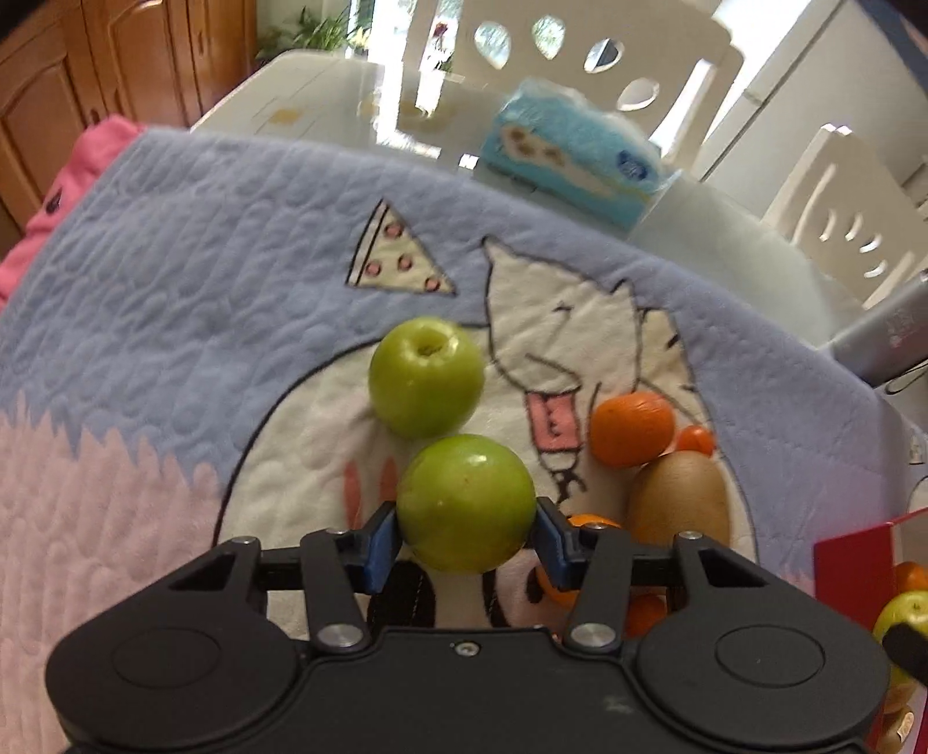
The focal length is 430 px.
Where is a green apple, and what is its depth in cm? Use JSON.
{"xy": [465, 496], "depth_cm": 12.0}
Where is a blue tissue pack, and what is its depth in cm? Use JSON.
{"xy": [591, 158], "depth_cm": 25.7}
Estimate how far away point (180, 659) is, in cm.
4.7
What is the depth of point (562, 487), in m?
0.187
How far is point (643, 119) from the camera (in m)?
0.389
